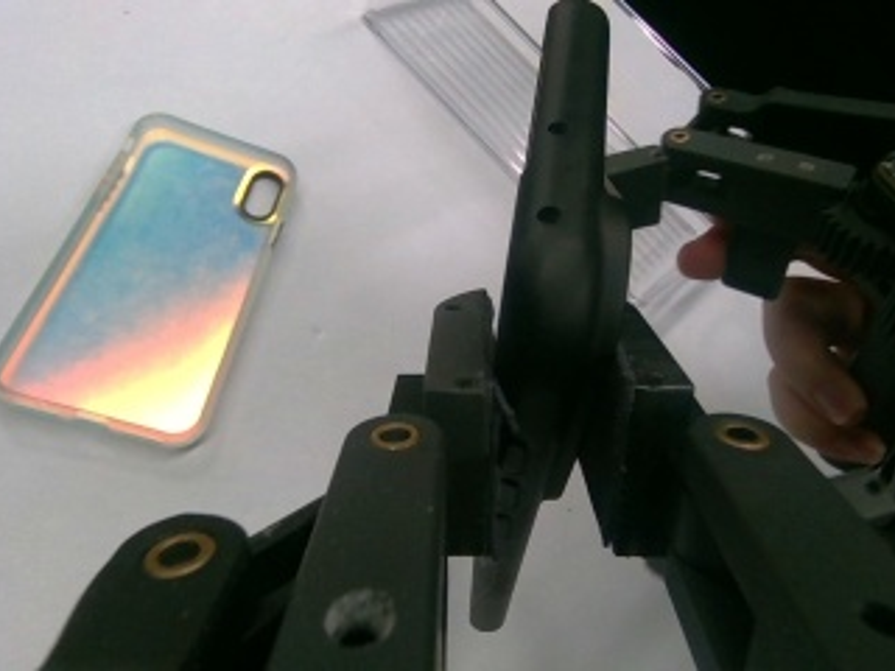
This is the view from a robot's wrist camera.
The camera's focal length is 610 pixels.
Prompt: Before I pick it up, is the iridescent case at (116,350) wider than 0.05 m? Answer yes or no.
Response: Yes

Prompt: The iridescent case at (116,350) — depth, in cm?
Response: 23.2 cm

